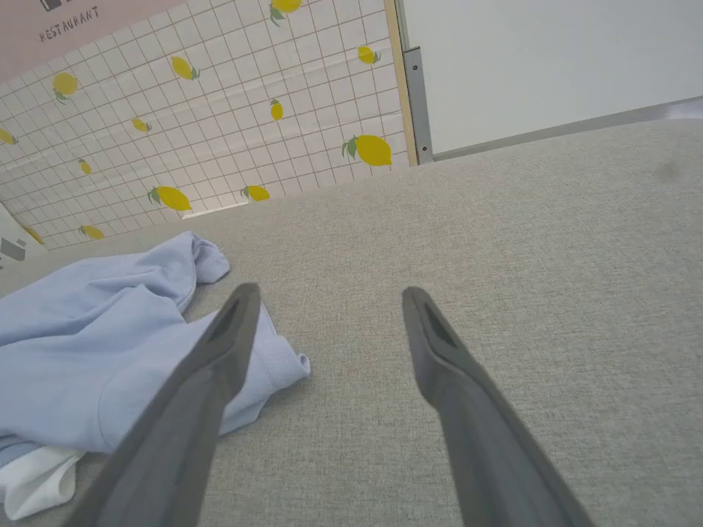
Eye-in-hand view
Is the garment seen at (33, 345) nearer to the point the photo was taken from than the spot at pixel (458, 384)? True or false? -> False
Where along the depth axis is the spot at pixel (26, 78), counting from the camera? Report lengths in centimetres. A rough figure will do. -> 80cm
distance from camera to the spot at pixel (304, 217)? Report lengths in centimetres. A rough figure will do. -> 39cm
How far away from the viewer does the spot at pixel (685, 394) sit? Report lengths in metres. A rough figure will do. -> 0.18m
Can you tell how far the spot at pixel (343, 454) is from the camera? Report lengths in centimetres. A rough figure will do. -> 18cm
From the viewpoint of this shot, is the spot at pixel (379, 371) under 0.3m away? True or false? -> True
